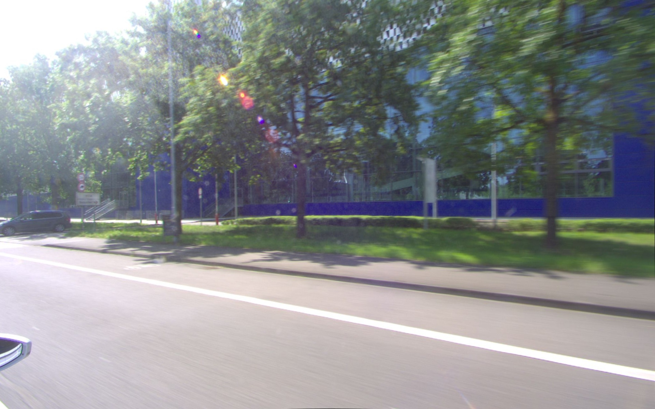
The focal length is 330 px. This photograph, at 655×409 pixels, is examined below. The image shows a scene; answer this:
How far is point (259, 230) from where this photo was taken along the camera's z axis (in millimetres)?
22181

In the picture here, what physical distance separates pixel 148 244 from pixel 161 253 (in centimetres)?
352

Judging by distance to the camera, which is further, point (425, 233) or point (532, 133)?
point (425, 233)

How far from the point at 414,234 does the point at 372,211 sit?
19.9 metres

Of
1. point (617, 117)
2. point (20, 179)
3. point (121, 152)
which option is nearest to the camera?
point (617, 117)

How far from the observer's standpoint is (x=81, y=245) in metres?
15.1

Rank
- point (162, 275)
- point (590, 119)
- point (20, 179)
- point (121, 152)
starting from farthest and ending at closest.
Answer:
point (20, 179) > point (121, 152) > point (590, 119) > point (162, 275)

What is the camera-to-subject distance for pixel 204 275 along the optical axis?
26.8ft

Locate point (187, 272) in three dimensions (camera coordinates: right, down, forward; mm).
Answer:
(-3633, 1532, 8682)

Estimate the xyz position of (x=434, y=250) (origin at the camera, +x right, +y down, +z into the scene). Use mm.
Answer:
(3423, 1235, 10770)

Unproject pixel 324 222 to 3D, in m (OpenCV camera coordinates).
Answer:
(-0.25, 0.77, 23.28)

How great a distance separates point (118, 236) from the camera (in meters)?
17.9

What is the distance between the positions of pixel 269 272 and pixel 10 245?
16804mm

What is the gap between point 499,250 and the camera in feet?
36.3

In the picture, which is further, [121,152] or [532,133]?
[121,152]

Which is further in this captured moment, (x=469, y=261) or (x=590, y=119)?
(x=590, y=119)

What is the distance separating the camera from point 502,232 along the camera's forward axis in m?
17.4

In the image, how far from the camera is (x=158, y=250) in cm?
1274

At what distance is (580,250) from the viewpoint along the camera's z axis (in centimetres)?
1100

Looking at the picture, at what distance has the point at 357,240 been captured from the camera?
15.8 metres

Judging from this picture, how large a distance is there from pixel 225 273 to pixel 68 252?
9.34 meters

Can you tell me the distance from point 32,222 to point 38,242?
8.38 m

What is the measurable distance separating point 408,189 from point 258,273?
4440 cm
